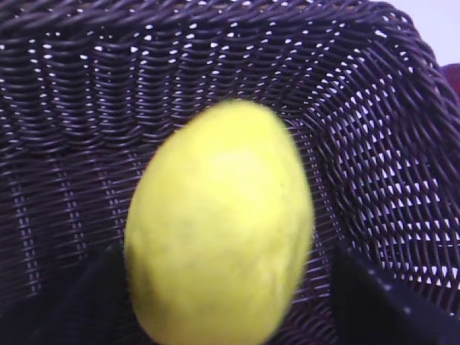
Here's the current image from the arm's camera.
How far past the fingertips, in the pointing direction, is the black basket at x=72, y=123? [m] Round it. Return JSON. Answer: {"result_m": 0.11}
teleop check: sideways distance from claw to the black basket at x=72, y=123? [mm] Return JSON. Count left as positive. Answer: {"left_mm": 89}
